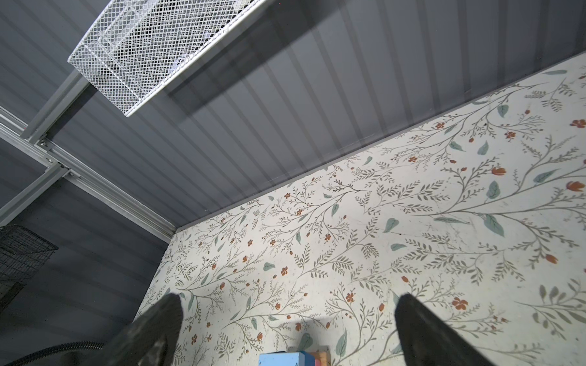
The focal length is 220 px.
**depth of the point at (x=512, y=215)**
29.9 centimeters.

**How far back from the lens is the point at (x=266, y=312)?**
40.8 centimeters.

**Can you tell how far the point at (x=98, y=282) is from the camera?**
63.5 centimeters.

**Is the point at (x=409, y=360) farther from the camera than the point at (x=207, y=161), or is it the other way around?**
The point at (x=207, y=161).

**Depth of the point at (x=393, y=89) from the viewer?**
47.0 centimeters.

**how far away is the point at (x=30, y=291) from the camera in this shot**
51.7 centimeters.

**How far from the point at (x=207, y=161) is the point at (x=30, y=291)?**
50.3 centimeters.

